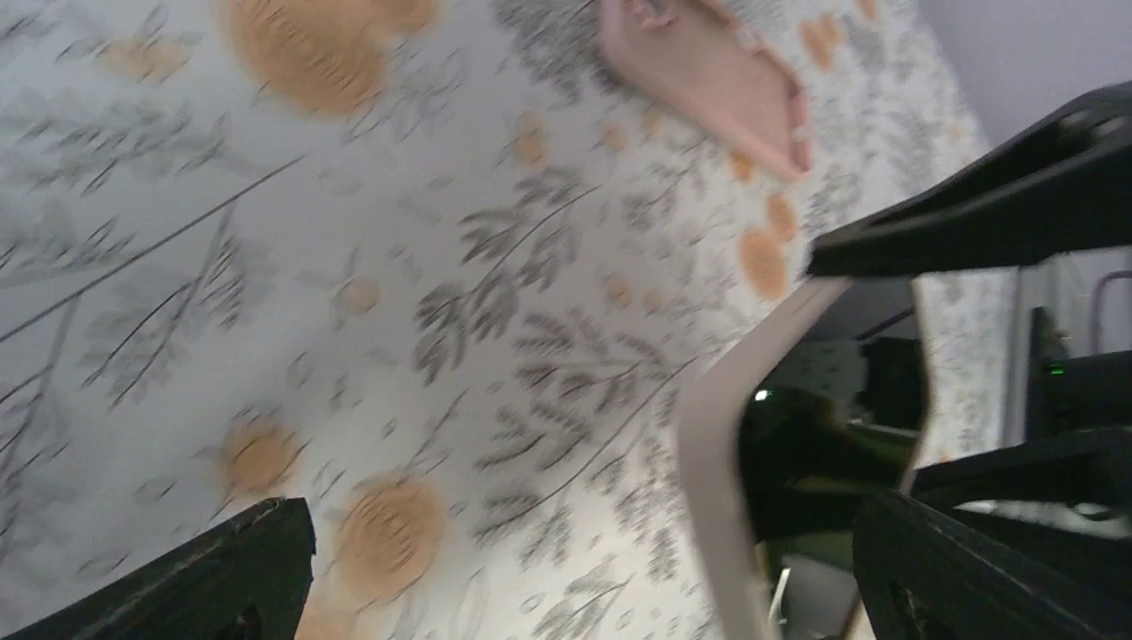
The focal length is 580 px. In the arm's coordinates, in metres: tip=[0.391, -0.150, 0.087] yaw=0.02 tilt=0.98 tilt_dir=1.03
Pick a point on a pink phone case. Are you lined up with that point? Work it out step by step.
Pink phone case: pixel (673, 46)
Going straight down, the gripper lands at: (403, 526)
Gap right in the image: about 0.115 m
Gap up in the image: about 0.224 m
Image right, in the arm's axes = (cos(yaw), sin(yaw)) = (cos(0.02), sin(0.02)) = (1.000, 0.020)
Image up, in the arm's axes = (-sin(yaw), cos(yaw)) = (-0.020, 1.000)
Move = gap right * image right + gap up * image up = 0.115 * (1.000, 0.020) + 0.224 * (-0.020, 1.000) = (0.111, 0.226) m
Goal = tip + move = (0.391, -0.150) + (0.111, 0.226) = (0.502, 0.076) m
Length of the move = sqrt(0.111^2 + 0.226^2) = 0.252 m
Lined up (within 0.02 m)? 0.252 >= 0.02, so no
